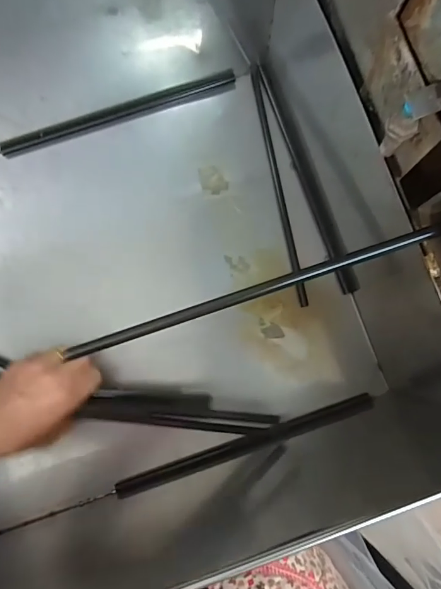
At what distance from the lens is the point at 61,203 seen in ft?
1.610

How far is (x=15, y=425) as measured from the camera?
364 millimetres

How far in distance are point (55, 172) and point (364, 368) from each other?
41.2 cm

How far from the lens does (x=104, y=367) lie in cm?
49.1

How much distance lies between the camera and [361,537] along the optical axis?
0.516 meters

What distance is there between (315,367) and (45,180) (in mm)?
371

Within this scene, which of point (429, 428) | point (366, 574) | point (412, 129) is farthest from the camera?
point (366, 574)

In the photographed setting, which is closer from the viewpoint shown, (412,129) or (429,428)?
(412,129)

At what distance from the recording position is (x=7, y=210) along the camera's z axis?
483mm

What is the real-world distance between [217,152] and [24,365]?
0.329m

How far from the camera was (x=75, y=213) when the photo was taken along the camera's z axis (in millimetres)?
501

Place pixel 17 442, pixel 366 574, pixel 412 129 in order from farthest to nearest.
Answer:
pixel 366 574 > pixel 17 442 > pixel 412 129

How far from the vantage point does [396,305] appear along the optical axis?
17.43 inches

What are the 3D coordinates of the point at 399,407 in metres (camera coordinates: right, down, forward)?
(0.188, 0.118, 0.443)

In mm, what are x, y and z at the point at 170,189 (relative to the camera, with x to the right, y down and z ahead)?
(-63, -132, 534)

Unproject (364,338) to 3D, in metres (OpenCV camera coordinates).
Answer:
(0.159, 0.049, 0.466)

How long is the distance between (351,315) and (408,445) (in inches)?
5.67

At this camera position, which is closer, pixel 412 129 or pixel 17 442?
pixel 412 129

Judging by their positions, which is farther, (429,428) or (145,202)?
(145,202)

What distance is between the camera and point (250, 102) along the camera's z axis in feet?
1.648

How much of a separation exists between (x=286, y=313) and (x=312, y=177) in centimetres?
15.5

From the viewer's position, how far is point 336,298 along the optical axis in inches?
18.38

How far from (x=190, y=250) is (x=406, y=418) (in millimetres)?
317
